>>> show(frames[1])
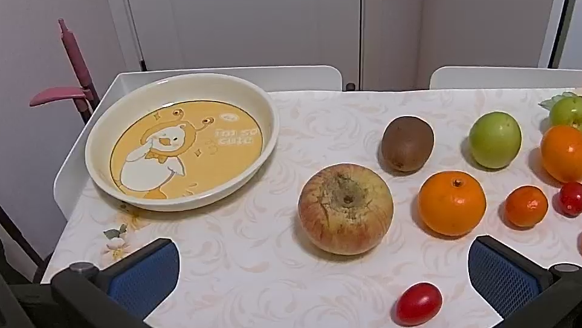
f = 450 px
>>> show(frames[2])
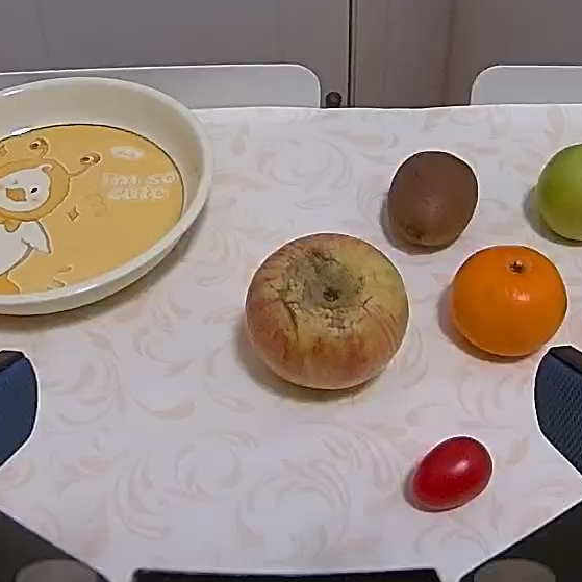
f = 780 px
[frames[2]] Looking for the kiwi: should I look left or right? right
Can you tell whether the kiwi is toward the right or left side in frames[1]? right
